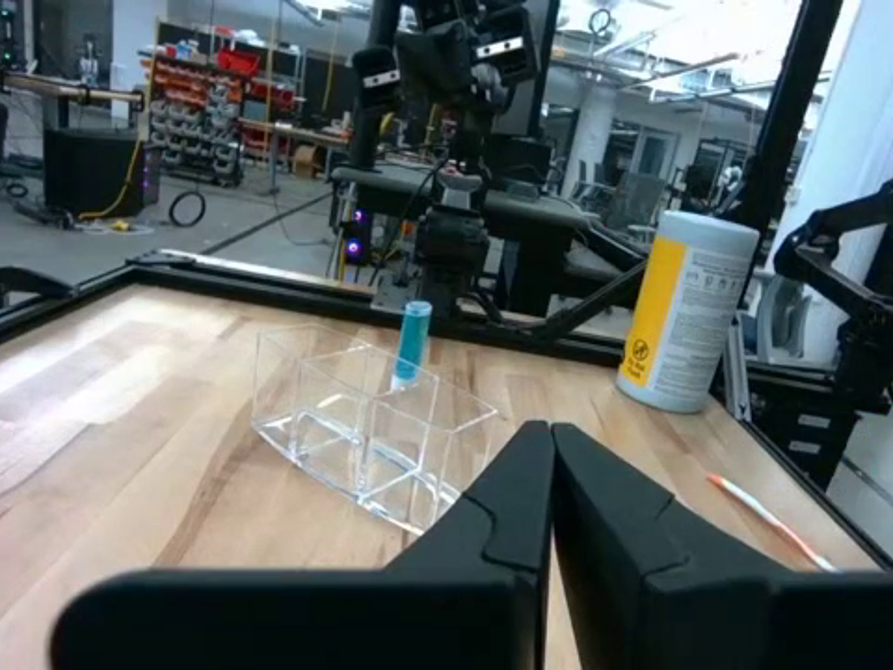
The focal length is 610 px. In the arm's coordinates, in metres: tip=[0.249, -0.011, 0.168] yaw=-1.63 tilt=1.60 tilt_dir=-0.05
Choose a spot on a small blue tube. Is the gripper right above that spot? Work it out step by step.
Small blue tube: at (417, 315)
Spot straight below the gripper: below the picture
Offset right in the picture ≈ -0.051 m
Offset up in the picture ≈ 0.327 m
Picture right, in the arm's axes = (cos(yaw), sin(yaw)) = (cos(-1.63), sin(-1.63)) = (-0.059, -0.998)
Picture up, in the arm's axes = (-sin(yaw), cos(yaw)) = (0.998, -0.059)
Move = offset right · picture right + offset up · picture up = -0.051 · (-0.059, -0.998) + 0.327 · (0.998, -0.059) = (0.329, 0.032) m
Goal = tip + move = (0.249, -0.011) + (0.329, 0.032) = (0.578, 0.021) m
Length of the move = √(0.329² + 0.032²) = 0.331 m
Lined up (within 0.02 m)? 0.331 ≥ 0.02, so no
